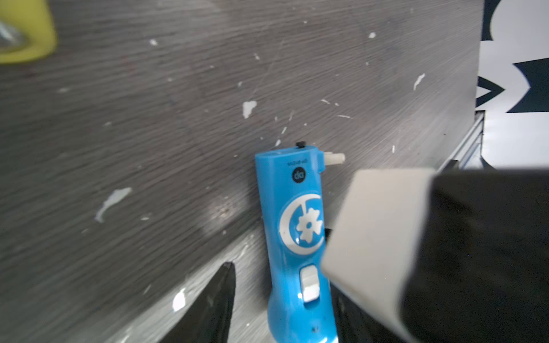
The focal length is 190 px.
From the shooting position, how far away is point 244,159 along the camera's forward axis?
0.367 ft

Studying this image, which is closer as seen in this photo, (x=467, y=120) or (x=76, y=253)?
(x=76, y=253)

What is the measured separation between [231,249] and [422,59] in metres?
0.282

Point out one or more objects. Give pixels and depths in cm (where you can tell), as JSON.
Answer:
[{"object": "flashlight", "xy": [293, 238], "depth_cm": 9.5}, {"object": "plug", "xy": [334, 157]}]

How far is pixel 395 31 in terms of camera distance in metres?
0.186

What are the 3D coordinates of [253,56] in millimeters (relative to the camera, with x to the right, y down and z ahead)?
(-15, -56, 106)

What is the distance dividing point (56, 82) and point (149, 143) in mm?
32

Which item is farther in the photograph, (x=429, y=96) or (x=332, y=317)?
(x=429, y=96)

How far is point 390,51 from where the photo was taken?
0.608 feet

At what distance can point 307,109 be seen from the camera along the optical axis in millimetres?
134

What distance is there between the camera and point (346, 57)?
5.95 inches

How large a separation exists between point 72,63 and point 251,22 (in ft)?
0.256

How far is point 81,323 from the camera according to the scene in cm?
7.9

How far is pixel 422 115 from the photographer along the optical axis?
0.250 m

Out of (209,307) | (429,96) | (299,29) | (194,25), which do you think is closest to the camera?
(209,307)

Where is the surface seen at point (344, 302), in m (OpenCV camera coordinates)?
(0.025, 0.049, 0.074)

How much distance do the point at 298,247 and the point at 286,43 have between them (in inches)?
4.35

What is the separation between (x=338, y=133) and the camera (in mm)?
157
